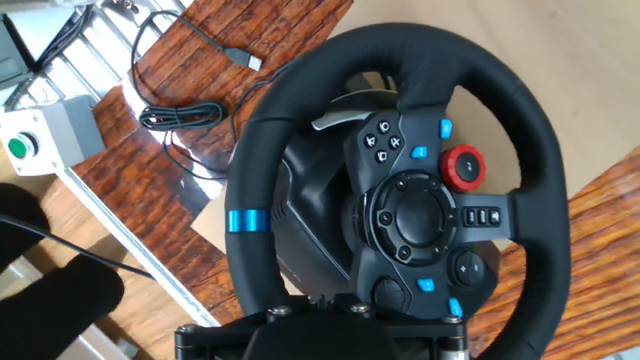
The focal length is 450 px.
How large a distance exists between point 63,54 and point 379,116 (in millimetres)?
419

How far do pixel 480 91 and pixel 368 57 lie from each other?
0.342 feet

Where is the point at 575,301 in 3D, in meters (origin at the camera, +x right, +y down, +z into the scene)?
(0.288, 0.132, 0.519)

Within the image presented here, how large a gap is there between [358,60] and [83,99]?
0.395 m

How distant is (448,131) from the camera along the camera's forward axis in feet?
1.102

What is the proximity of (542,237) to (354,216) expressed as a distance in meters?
0.147

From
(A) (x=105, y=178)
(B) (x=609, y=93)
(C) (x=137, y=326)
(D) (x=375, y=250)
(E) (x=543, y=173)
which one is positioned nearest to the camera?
(D) (x=375, y=250)

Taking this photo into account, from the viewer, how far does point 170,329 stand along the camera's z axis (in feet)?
6.653

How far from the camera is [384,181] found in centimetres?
32.0

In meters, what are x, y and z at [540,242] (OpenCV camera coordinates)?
(0.166, 0.043, 0.348)

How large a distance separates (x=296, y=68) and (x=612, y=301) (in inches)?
17.95

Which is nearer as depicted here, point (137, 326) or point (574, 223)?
point (574, 223)

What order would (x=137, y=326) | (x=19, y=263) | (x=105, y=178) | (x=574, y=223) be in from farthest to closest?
(x=137, y=326)
(x=19, y=263)
(x=105, y=178)
(x=574, y=223)

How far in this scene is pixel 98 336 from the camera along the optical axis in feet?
6.572

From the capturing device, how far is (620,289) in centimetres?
49.9

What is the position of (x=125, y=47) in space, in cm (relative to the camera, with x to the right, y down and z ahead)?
(-22.3, -15.6, 50.9)

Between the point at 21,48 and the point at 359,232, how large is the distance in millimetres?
469

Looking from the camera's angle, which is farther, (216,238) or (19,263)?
(19,263)

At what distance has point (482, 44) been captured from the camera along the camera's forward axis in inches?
16.50

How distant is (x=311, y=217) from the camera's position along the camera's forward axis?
36.6 centimetres

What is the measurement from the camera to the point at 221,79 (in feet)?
1.638

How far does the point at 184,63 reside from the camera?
50.2cm

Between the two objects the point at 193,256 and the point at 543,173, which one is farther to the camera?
the point at 193,256
